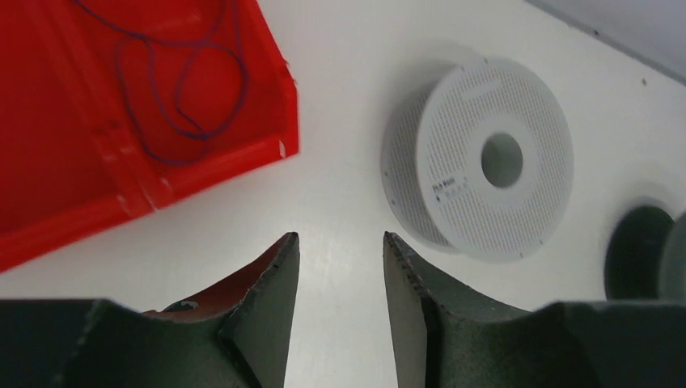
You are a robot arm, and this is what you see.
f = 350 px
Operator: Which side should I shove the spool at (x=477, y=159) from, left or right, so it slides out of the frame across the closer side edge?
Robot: Left.
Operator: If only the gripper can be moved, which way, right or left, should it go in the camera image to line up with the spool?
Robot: Right.
